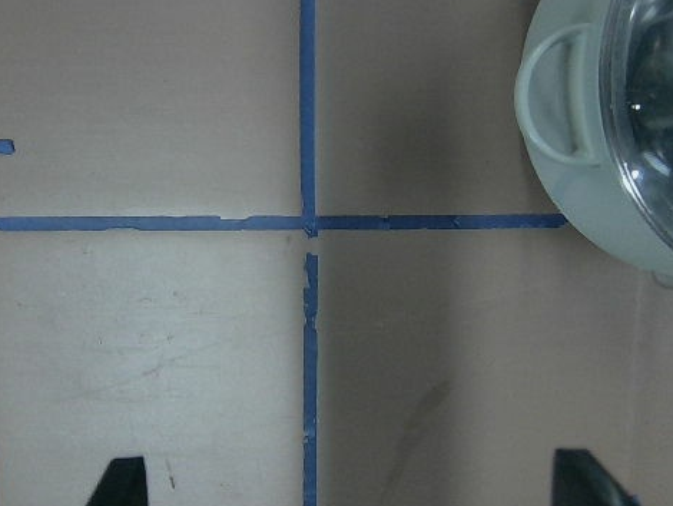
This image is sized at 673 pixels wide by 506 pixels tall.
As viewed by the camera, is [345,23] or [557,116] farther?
[345,23]

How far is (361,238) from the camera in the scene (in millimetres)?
469

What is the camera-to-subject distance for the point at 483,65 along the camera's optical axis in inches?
17.85

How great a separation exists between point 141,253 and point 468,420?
0.876ft

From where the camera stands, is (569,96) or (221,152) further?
(221,152)

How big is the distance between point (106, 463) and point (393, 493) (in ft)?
0.700

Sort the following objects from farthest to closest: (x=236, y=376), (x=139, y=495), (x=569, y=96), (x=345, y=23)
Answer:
(x=236, y=376) > (x=345, y=23) > (x=569, y=96) > (x=139, y=495)

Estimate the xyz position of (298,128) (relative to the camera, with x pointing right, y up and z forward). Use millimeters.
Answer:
(-26, 86, 452)

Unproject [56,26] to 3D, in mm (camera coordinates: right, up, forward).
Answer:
(-188, 152, 429)

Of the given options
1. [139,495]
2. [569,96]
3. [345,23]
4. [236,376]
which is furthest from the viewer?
[236,376]

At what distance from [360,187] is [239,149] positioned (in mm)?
87

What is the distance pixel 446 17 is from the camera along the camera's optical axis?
446mm

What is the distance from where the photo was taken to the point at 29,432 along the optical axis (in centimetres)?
47.7

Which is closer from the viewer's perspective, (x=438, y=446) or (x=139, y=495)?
(x=139, y=495)

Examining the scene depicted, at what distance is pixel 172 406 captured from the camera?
481 millimetres

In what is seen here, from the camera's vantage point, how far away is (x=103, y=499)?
12.5cm

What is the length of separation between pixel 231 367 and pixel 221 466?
0.251ft

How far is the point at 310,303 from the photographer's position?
1.556 feet

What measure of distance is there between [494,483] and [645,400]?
0.125 metres

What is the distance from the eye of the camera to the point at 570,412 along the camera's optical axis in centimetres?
50.1

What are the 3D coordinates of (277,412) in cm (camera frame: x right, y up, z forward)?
(-4.4, -11.6, 48.7)

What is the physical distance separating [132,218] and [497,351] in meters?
0.278

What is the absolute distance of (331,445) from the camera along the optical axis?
49.4 cm
